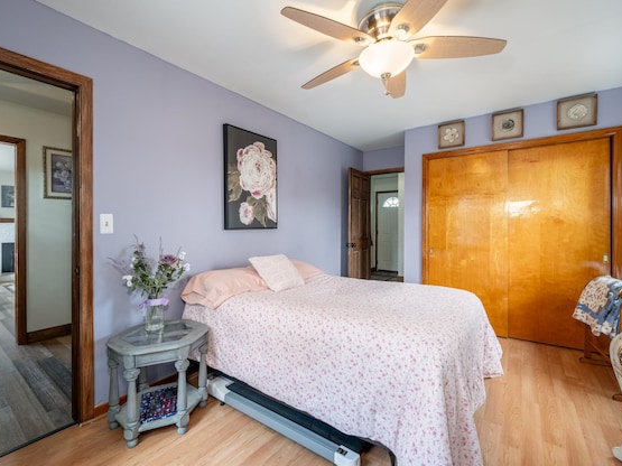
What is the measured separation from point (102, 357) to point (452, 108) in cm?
375

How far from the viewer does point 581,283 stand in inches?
107

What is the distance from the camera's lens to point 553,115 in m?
2.79

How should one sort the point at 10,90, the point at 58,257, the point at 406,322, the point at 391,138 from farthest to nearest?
the point at 391,138 → the point at 58,257 → the point at 10,90 → the point at 406,322

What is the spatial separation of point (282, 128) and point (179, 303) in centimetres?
211

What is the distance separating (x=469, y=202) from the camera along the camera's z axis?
3.28 metres

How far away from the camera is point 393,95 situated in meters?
2.03

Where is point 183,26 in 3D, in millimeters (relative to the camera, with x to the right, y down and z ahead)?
(-803, -1300, 1775)

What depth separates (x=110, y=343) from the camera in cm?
166

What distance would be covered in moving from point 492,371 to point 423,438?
1.34 m

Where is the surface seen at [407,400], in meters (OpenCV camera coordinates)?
(0.41, 0.72, 1.20)

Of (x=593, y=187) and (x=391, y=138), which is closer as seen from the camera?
(x=593, y=187)

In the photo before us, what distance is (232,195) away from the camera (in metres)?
2.63

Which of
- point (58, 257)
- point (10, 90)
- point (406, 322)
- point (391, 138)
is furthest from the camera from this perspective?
point (391, 138)

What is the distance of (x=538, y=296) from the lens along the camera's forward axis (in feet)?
9.61

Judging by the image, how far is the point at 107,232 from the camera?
186cm

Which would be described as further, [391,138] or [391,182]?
[391,182]

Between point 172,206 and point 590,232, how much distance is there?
383 cm

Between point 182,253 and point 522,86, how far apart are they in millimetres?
3212

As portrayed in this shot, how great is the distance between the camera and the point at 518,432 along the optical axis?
1.64 m

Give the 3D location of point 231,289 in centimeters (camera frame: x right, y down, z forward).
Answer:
(-58, 42, 207)

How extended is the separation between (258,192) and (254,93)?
930 mm

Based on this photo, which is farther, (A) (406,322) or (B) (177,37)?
(B) (177,37)
